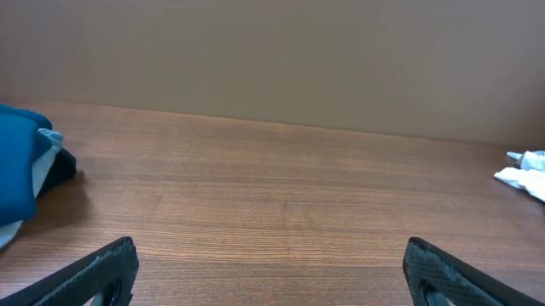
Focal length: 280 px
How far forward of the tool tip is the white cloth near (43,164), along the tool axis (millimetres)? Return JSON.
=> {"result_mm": 187}
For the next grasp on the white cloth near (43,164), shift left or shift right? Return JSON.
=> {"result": "left"}
